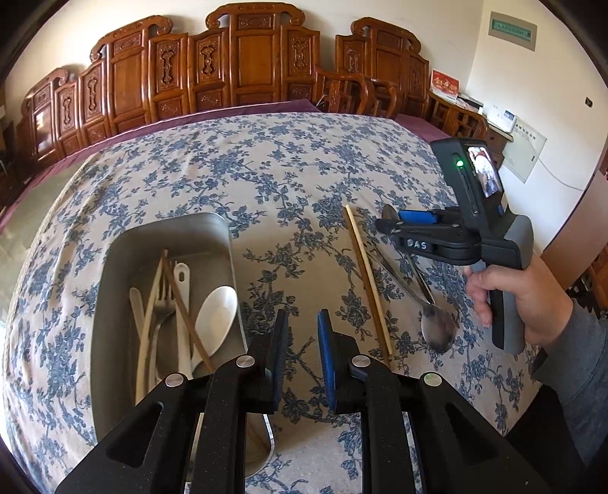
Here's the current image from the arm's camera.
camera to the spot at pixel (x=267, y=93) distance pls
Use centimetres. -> 100.4 cm or so.
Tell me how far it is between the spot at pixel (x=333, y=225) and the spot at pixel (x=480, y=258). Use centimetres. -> About 17.4 cm apart.
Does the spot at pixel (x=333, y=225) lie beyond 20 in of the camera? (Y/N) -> N
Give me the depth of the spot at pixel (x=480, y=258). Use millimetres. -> Approximately 149 mm.
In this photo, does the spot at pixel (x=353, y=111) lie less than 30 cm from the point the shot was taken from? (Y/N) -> N
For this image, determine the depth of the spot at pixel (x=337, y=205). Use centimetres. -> About 31.0 cm.
